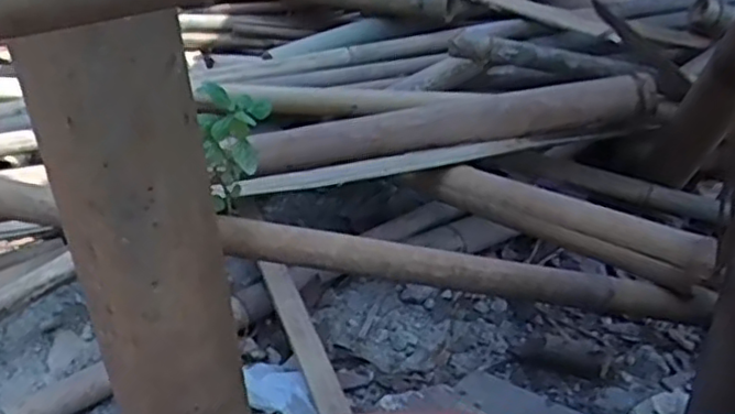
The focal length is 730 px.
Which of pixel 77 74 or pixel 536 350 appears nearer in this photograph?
pixel 77 74

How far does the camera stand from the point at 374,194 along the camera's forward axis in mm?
1314

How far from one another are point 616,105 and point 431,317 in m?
0.453

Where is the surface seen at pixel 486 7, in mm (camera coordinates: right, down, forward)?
(251, -420, 1530)

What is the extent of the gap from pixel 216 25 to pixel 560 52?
772mm

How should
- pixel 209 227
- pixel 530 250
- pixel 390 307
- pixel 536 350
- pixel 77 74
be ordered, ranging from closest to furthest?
pixel 77 74, pixel 209 227, pixel 536 350, pixel 390 307, pixel 530 250

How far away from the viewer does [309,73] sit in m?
1.277

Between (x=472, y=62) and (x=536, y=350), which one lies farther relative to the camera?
(x=472, y=62)

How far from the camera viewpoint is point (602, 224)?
844mm

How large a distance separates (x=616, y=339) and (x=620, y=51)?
58.8cm

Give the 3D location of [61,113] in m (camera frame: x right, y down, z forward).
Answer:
(-0.180, -0.055, 0.427)

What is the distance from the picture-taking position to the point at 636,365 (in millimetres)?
1019

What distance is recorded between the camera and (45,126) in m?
0.439

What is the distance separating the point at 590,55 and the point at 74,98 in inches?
42.35

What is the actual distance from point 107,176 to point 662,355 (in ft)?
2.828

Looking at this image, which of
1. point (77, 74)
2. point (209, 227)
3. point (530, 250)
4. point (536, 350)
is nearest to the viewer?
point (77, 74)

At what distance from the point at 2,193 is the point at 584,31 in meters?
1.071

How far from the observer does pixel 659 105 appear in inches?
47.89

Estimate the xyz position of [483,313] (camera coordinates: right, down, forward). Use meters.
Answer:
(0.177, 0.162, 1.106)

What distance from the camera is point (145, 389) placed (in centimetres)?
54.0

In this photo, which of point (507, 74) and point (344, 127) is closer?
point (344, 127)

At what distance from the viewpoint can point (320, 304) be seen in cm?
111.5

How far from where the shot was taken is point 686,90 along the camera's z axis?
1.236 m
